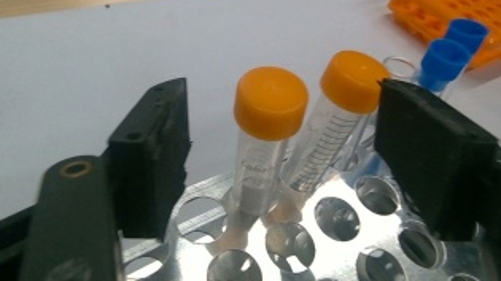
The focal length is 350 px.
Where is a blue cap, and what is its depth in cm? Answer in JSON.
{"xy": [447, 56], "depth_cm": 14.3}
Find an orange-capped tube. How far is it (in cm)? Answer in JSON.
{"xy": [272, 97], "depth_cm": 9.6}
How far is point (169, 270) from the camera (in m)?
0.108
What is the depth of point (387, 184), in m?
0.150
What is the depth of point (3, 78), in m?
0.254
